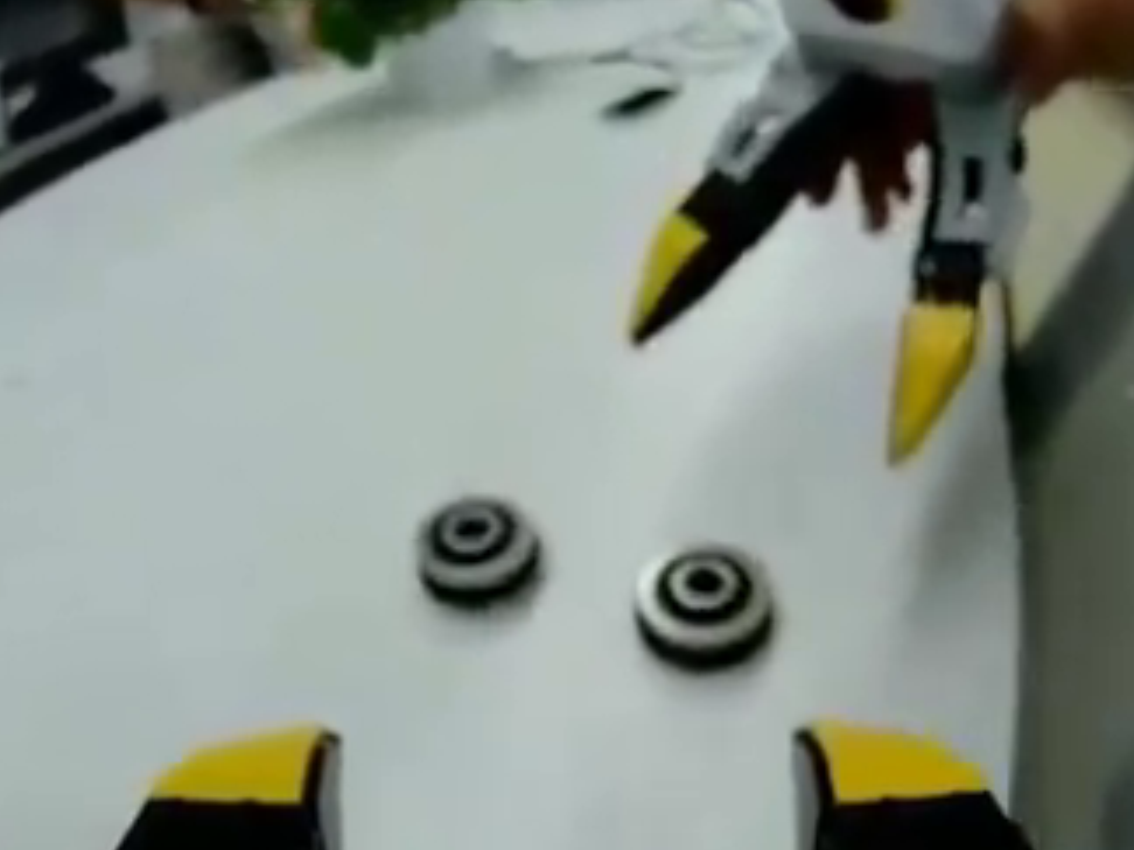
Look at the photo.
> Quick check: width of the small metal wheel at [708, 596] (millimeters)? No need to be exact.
It measures about 42 millimeters.
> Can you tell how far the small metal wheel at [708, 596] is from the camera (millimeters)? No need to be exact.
Estimated at 217 millimeters.
